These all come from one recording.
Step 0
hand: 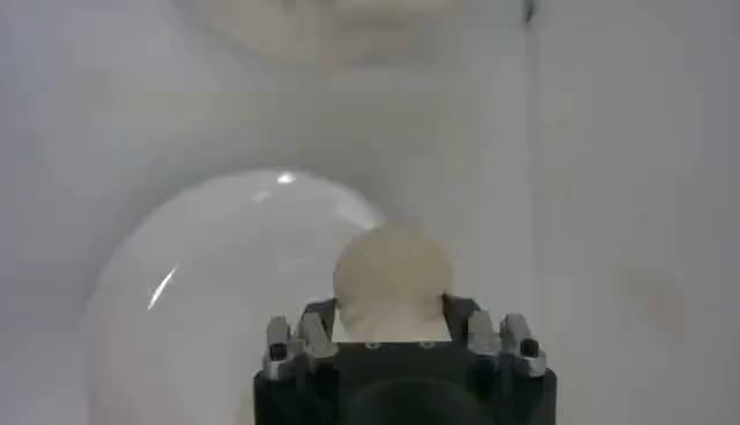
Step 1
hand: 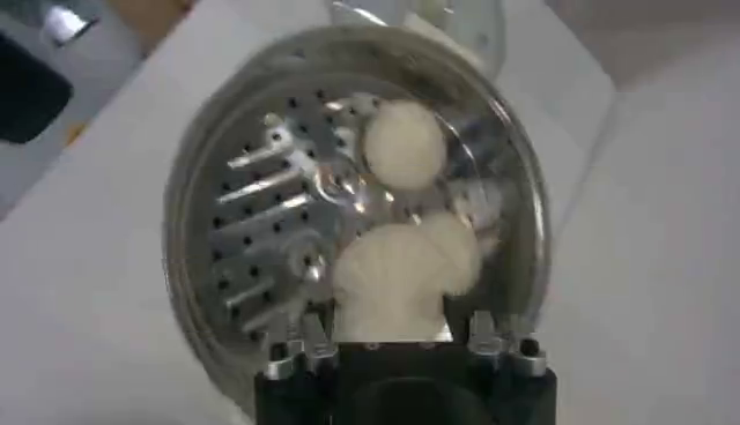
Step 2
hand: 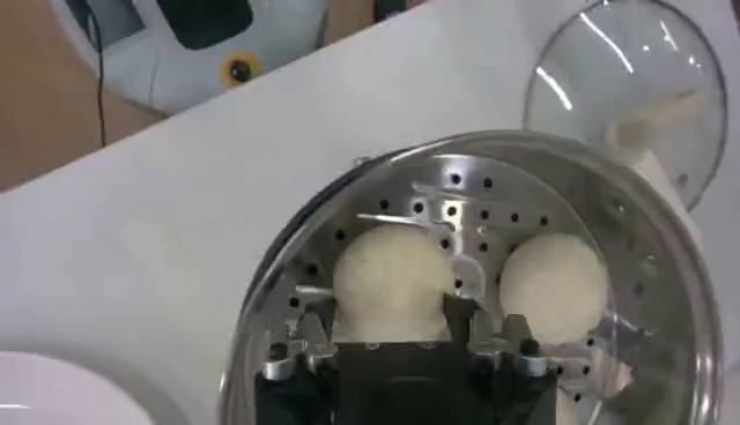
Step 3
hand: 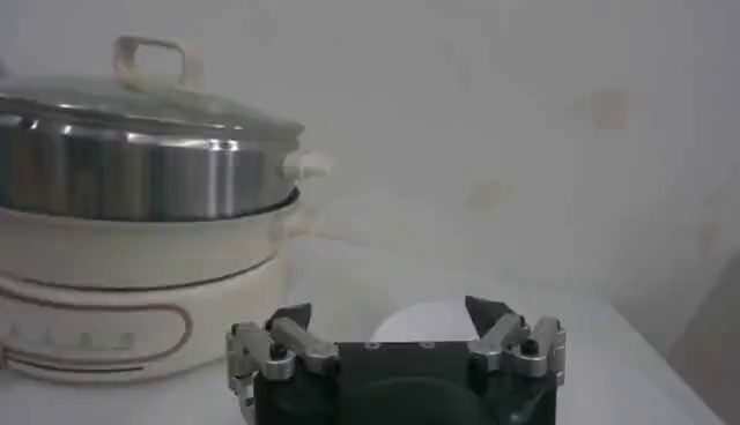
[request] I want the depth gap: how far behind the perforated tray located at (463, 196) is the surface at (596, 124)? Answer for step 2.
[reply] 187mm.
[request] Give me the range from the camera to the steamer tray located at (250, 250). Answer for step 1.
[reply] 299mm.
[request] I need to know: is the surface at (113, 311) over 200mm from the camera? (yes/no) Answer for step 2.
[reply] Yes.
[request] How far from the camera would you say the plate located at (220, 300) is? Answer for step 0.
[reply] 359mm.
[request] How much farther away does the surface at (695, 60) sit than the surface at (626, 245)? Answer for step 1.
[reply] 92mm.
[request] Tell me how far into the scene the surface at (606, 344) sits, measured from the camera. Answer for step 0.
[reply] 390mm.
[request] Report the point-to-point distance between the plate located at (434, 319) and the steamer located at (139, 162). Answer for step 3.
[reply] 359mm.
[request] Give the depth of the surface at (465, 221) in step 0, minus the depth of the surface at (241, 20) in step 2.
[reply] -378mm.
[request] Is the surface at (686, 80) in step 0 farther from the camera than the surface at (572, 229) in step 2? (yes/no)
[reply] Yes.
